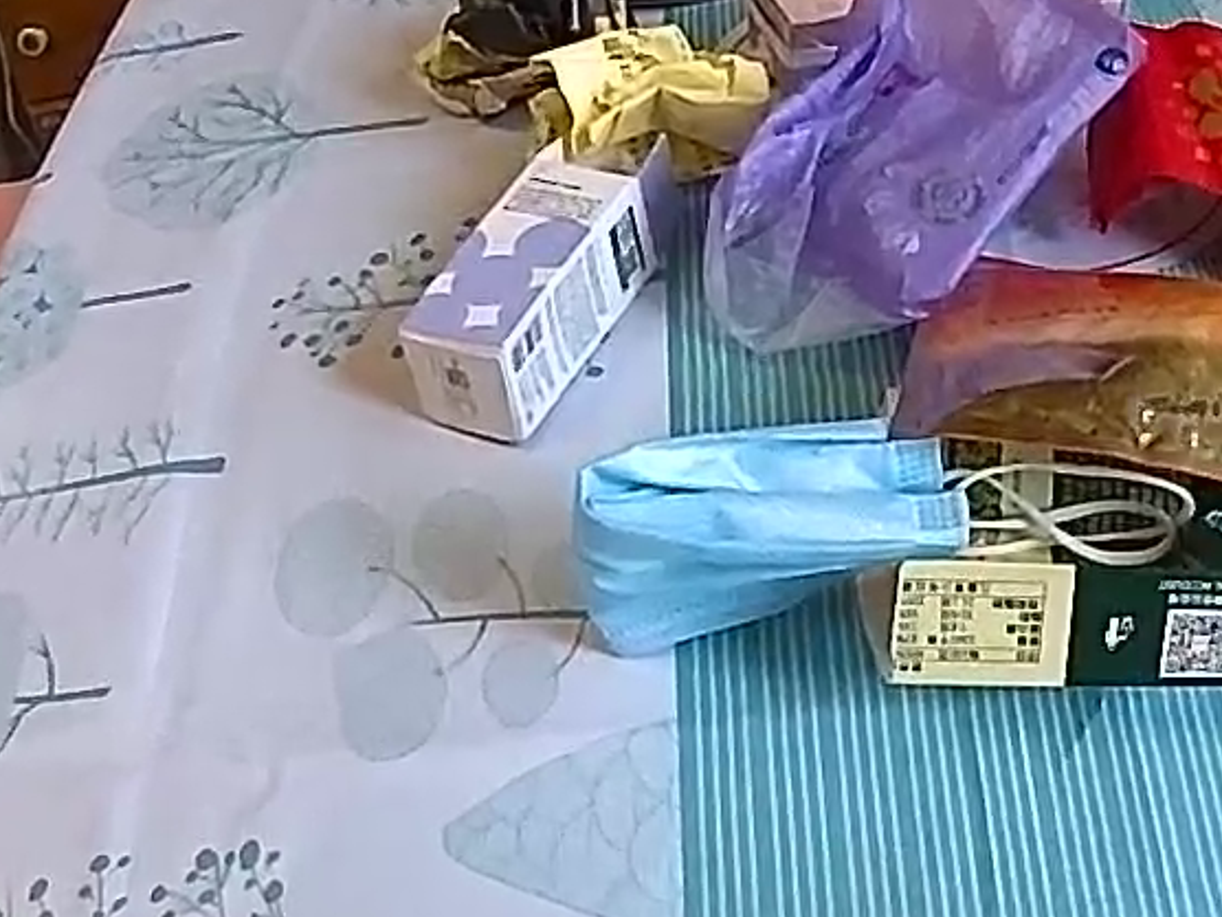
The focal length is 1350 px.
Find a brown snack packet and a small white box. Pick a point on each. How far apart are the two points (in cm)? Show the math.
Brown snack packet: at (1150, 383), depth: about 30.1 cm
Small white box: at (535, 295), depth: about 34.6 cm
Difference in the image plane: about 15.4 cm
Depth difference = 34.6 - 30.1 = 4.5 cm
Distance = sqrt(difference in the image plane^2 + depth difference^2) = sqrt(15.4^2 + 4.5^2) = 16.0 cm
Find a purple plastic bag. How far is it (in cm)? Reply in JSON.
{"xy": [919, 141], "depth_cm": 36.6}
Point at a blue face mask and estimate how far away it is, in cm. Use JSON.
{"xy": [743, 537], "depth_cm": 27.6}
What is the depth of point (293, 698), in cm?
31.8
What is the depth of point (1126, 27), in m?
0.37
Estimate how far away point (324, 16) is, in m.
0.50
